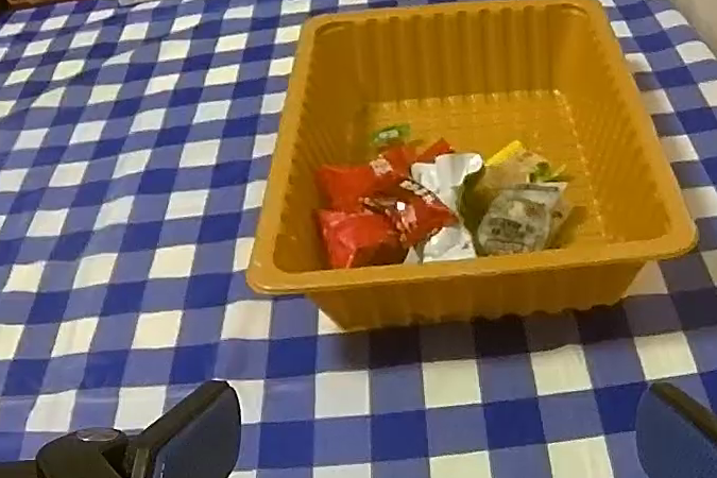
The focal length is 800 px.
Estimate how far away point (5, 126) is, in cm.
62.1
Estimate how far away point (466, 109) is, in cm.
57.3
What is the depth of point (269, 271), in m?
0.372
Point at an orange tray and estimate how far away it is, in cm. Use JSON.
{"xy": [336, 77], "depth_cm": 56.2}
